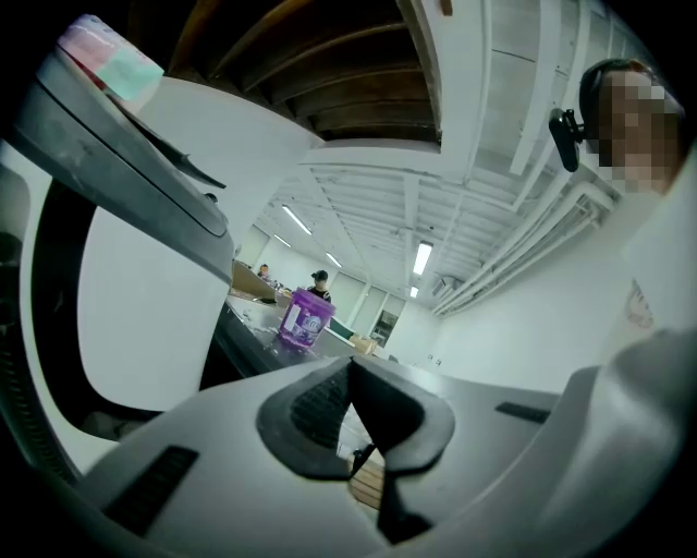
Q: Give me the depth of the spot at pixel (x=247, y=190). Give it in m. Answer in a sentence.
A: The z-distance from the camera to the spot at pixel (x=247, y=190) is 1.20 meters.
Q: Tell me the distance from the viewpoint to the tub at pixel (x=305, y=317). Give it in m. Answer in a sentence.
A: From where the picture was taken, the tub at pixel (x=305, y=317) is about 0.50 meters away.
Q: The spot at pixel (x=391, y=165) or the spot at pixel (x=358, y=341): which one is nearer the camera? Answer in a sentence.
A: Of the spot at pixel (x=391, y=165) and the spot at pixel (x=358, y=341), the one in front from the camera's view is the spot at pixel (x=391, y=165).
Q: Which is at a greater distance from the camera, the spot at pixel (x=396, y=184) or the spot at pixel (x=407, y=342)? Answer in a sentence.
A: Given the spot at pixel (x=396, y=184) and the spot at pixel (x=407, y=342), the farther one from the lens is the spot at pixel (x=407, y=342).
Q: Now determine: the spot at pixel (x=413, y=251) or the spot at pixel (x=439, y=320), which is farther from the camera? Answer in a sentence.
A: Depth comparison of the spot at pixel (x=413, y=251) and the spot at pixel (x=439, y=320): the farther is the spot at pixel (x=439, y=320).
